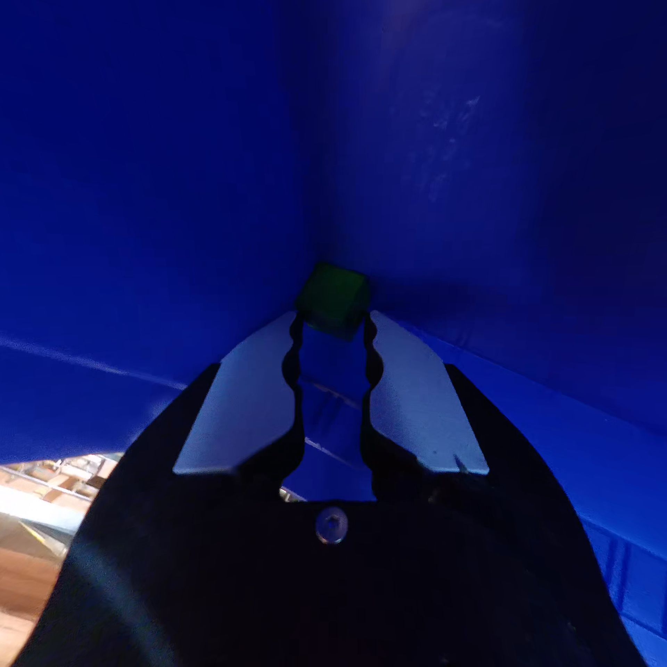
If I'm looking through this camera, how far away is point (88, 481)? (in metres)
about 3.850 metres
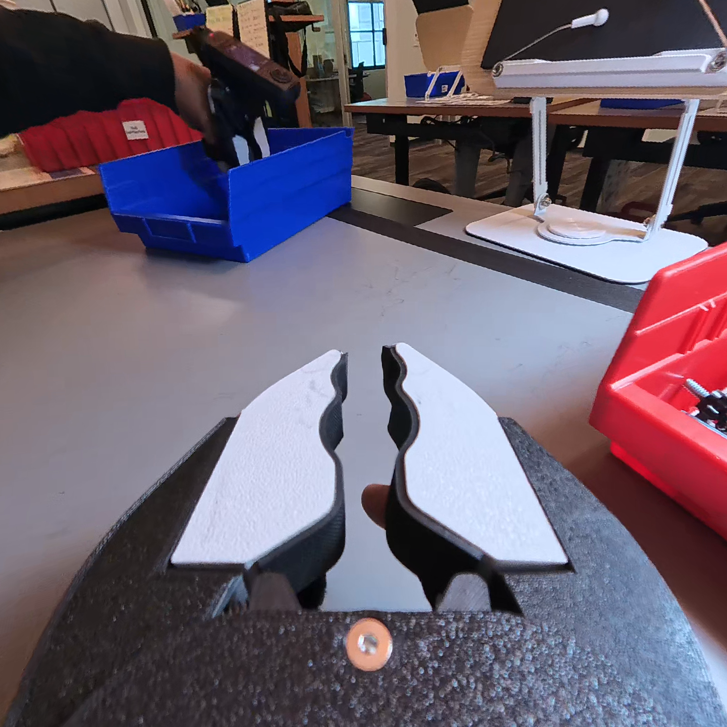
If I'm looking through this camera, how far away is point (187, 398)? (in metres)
about 0.274 metres
